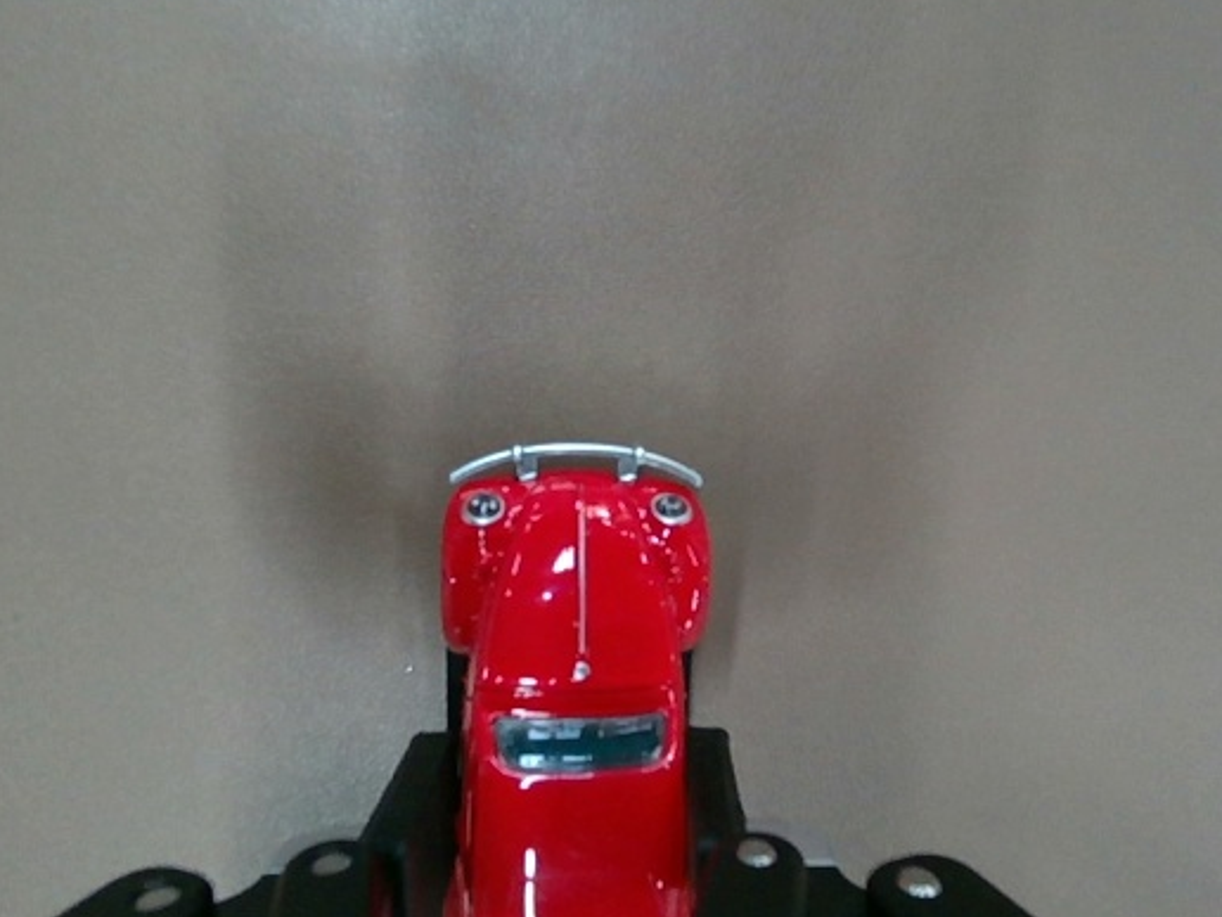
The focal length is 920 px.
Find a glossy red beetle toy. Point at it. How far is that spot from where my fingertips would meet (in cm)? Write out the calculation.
Where the fingertips would meet: at (570, 781), depth: about 16.4 cm
Glossy red beetle toy: at (576, 567), depth: about 13.7 cm
Ahead = object depth - fingertip depth = 13.7 - 16.4 = -2.7 cm
Right of the fingertips: about 0.3 cm
Down from the fingertips: about -4.2 cm
Straight-line distance = sqrt(ahead^2 + right^2 + down^2) = sqrt((-2.7)^2 + 0.3^2 + (-4.2)^2) = 5.0 cm
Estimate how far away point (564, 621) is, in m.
0.136
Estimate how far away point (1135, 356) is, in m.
0.173
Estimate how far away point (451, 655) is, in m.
0.152
